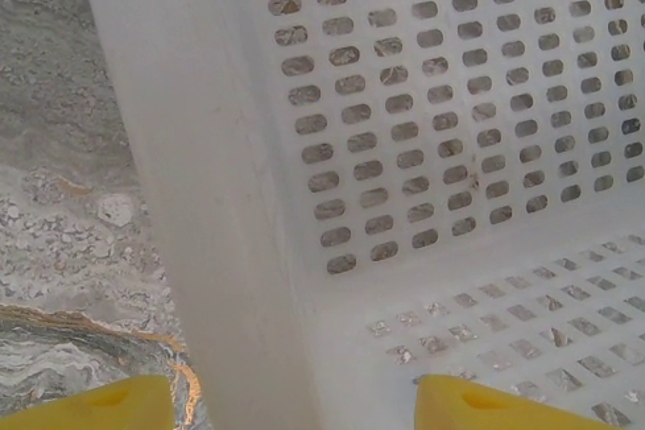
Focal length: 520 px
camera-to-white plastic basket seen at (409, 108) distance (centimeters): 17.4
sideways and up-down TCP shift to the white plastic basket (centimeters): 3.9 to the right, 2.7 up
